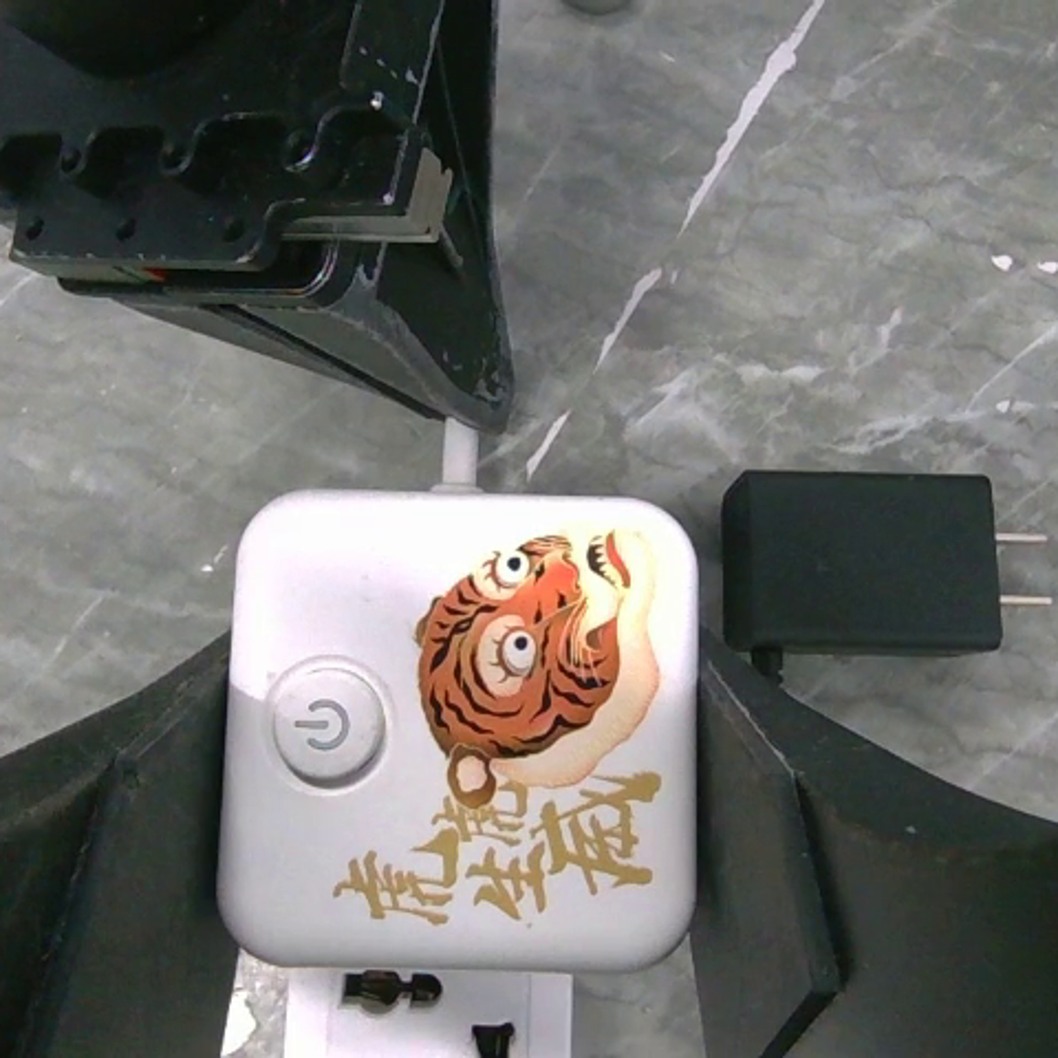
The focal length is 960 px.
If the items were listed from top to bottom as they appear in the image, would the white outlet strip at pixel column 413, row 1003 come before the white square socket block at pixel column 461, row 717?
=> No.
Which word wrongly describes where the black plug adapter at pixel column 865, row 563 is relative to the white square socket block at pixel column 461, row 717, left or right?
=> Left.
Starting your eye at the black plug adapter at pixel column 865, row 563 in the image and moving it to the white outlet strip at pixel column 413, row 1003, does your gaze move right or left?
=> Left.
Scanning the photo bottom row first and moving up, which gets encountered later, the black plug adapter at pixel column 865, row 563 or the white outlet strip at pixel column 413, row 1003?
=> The black plug adapter.
